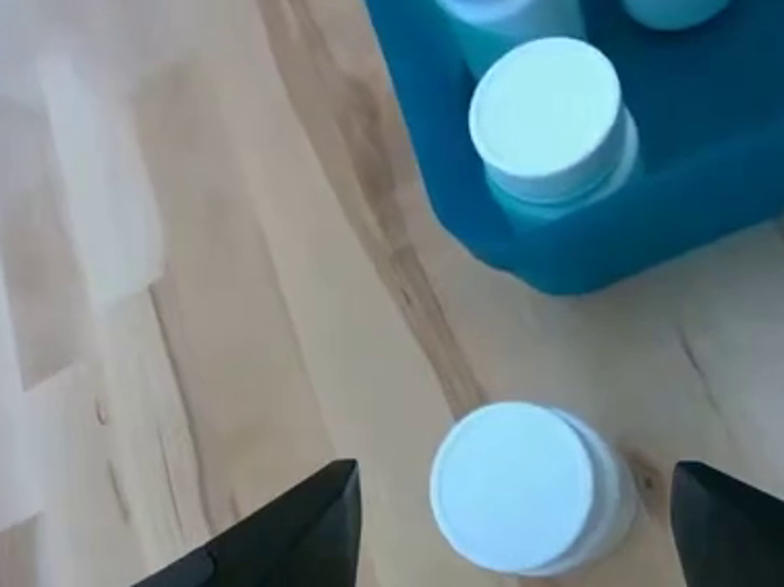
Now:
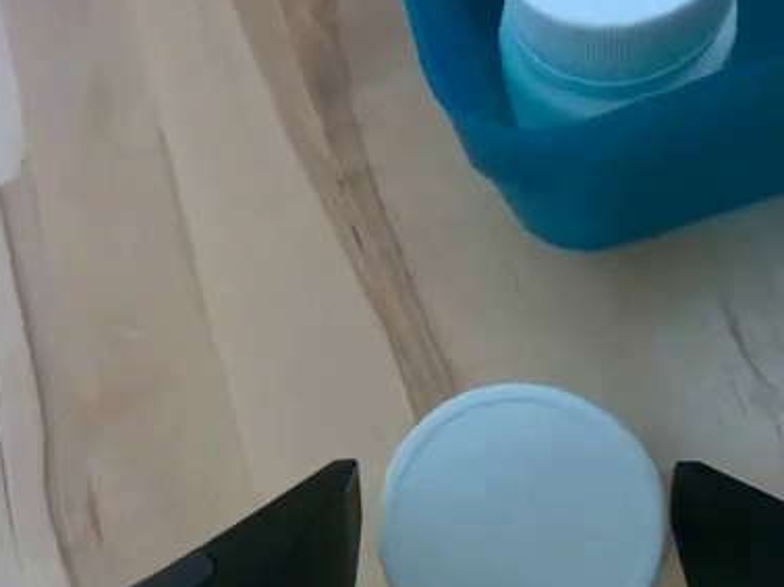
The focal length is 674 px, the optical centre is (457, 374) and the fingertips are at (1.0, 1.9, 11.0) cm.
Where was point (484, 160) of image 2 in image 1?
[483, 256]
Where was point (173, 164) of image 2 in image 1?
[271, 255]
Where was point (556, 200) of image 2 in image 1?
[538, 272]
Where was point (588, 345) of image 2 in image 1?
[579, 366]
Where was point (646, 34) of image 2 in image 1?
[571, 175]
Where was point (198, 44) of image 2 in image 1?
[281, 162]
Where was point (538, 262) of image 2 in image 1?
[536, 308]
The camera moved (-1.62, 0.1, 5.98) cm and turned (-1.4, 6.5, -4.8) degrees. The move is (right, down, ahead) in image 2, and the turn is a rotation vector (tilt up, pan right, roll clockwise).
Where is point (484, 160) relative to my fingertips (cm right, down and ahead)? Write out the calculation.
Match in image 1: (483, 256)
Lens distortion: small
Corrected for the turn = (483, 256) rotated by (1.4, -6.5, 4.8) degrees = (417, 238)
Disparity in y = 238 - 160 = 78 px
Pixels from centre = 238 - 374 = -136 px
Depth = (focal length × move down - pixels from centre × move ahead) / disparity = (674 × 0.1 - (-136) × 5.98) / 78 = (67.4 - (-813.28)) / 78 = 880.68 / 78 = 11.3 cm
Right of the camera = (x - centre x) × depth / focal length = (484 - 457) × 11.3 / 674 = 0.5 cm
Down from the camera = (y - centre y) × depth / focal length = (160 - 374) × 11.3 / 674 = -3.6 cm
Offset = (right, down, depth) - fingertips = (0.5, -3.6, 11.3) - (1.0, 1.9, 11.0) = (-0.5, -5.5, 0.3) cm
Between the fingers? no
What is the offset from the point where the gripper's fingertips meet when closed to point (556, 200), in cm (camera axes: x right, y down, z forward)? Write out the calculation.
Match in image 1: (538, 272)
Lens distortion: small
Corrected for the turn = (538, 272) rotated by (1.4, -6.5, 4.8) degrees = (470, 260)
Disparity in x = 470 - 556 = -86 px
Pixels from centre = 470 - 457 = 13 px
Depth = (focal length × move right - pixels from centre × move ahead) / disparity = (674 × (-1.62) - 13 × 5.98) / (-86) = (-1091.88 - 77.74) / (-86) = -1169.62 / (-86) = 13.6 cm
Right of the camera = (x - centre x) × depth / focal length = (556 - 457) × 13.6 / 674 = 2.0 cm
Down from the camera = (y - centre y) × depth / focal length = (200 - 374) × 13.6 / 674 = -3.5 cm
Offset = (right, down, depth) - fingertips = (2.0, -3.5, 13.6) - (1.0, 1.9, 11.0) = (1.0, -5.4, 2.6) cm
Between the fingers? no
